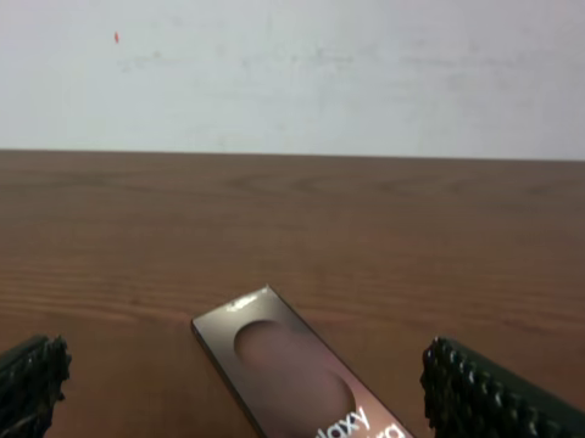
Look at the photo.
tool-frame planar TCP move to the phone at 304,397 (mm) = 38 right, 144 down
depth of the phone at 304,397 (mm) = 256
